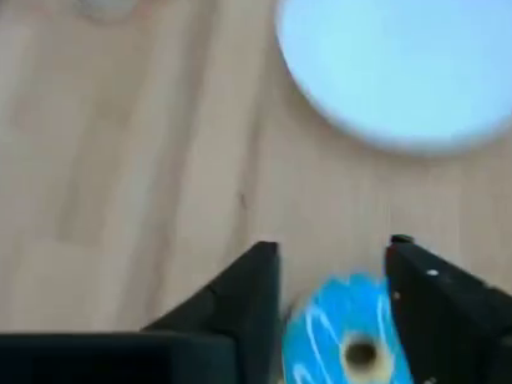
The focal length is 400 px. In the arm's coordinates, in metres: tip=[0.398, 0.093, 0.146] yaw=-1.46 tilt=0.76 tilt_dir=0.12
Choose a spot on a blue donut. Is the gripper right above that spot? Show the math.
Blue donut: at (348, 344)
Going straight down, the gripper lands at: (318, 297)
Offset right in the image ≈ 0.015 m
Offset up in the image ≈ -0.022 m
Image right, in the arm's axes = (cos(yaw), sin(yaw)) = (cos(-1.46), sin(-1.46)) = (0.111, -0.994)
Image up, in the arm's axes = (-sin(yaw), cos(yaw)) = (0.994, 0.111)
Move = offset right · image right + offset up · image up = 0.015 · (0.111, -0.994) + (-0.022) · (0.994, 0.111) = (-0.020, -0.017) m
Target = tip + move = (0.398, 0.093) + (-0.020, -0.017) = (0.378, 0.076) m
Distance to move = √((-0.020)² + (-0.017)²) = 0.026 m
Lined up (within 0.02 m)? 0.026 ≥ 0.02, so no
